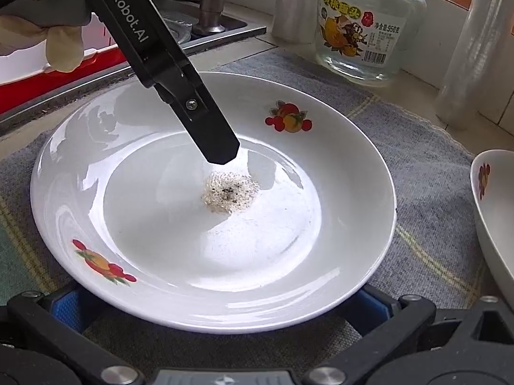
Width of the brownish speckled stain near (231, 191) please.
From the image, the width of the brownish speckled stain near (231, 191) is estimated at 2.6 cm.

